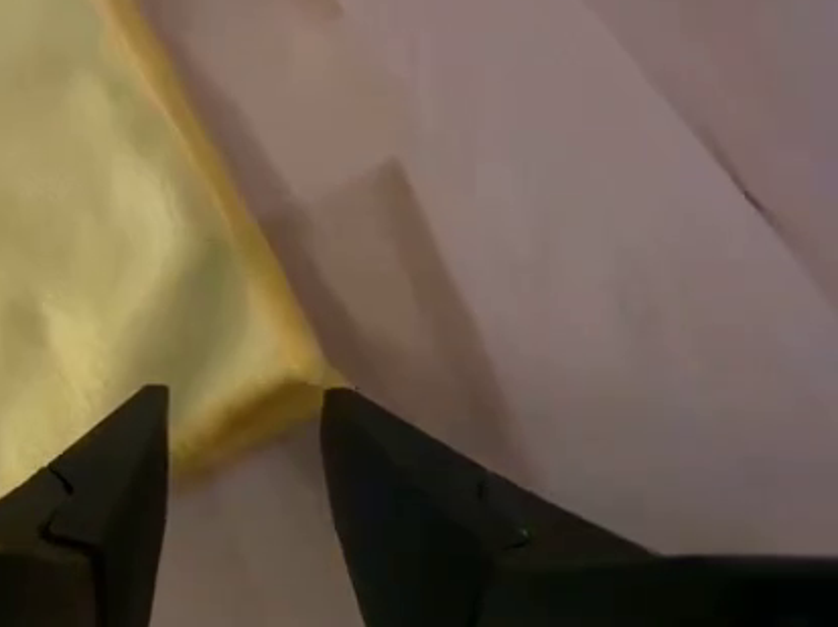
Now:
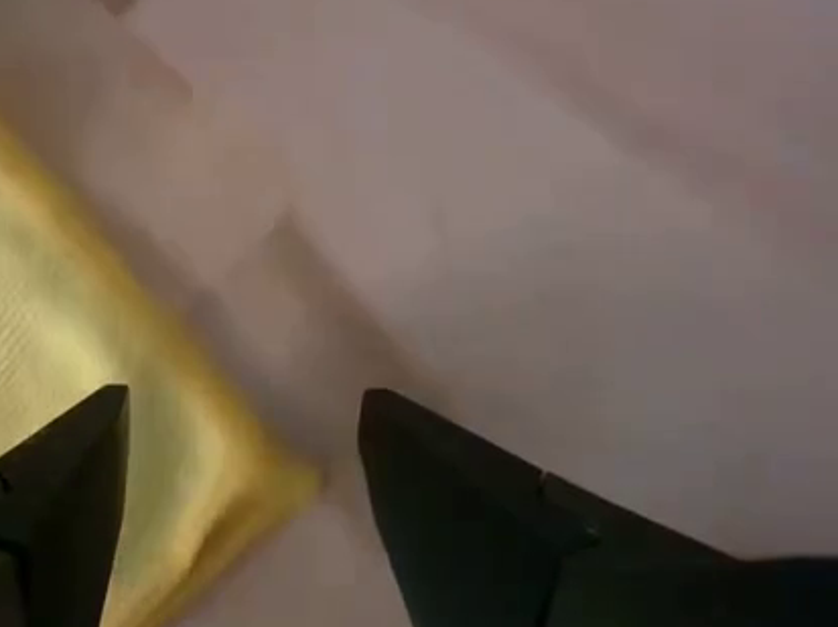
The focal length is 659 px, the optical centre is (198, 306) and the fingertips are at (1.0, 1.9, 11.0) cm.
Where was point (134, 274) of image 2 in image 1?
[226, 168]
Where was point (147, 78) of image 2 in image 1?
out of view
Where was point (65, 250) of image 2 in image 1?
[160, 112]
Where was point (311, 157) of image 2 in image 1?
[435, 118]
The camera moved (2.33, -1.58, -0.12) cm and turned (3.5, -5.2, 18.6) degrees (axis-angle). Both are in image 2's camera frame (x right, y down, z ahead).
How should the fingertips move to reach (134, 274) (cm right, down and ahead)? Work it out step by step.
Match in image 1: (226, 168)
Lens distortion: small
Corrected for the turn = (226, 168) rotated by (-3.5, 5.2, -18.6) degrees = (246, 197)
Shift in x = 246 - 134 = 112 px
Pixels from centre = 246 - 198 = 48 px
Depth = (focal length * move right - pixels from centre * move ahead) / shift = (659 * 2.33 - 48 * (-0.12)) / 112 = (1535.47 - (-5.76)) / 112 = 1541.23 / 112 = 13.8 cm
Right of the camera = (x - centre x) * depth / focal length = (134 - 198) * 13.8 / 659 = -1.3 cm
Down from the camera = (y - centre y) * depth / focal length = (274 - 306) * 13.8 / 659 = -0.7 cm
Offset = (right, down, depth) - fingertips = (-1.3, -0.7, 13.8) - (1.0, 1.9, 11.0) = (-2.3, -2.6, 2.8) cm
Would closing now pinch that exact spot? no
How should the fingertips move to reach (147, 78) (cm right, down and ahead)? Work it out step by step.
Match in image 1: out of view, so can't triangulate
Estimated depth ~ 14.9 cm
Right of the camera = (x - centre x) * depth / focal length = (147 - 198) * 14.9 / 659 = -1.2 cm
Down from the camera = (y - centre y) * depth / focal length = (78 - 306) * 14.9 / 659 = -5.2 cm
Offset = (right, down, depth) - fingertips = (-1.2, -5.2, 14.9) - (1.0, 1.9, 11.0) = (-2.2, -7.1, 3.9) cm
Would closing now pinch that exact spot? no
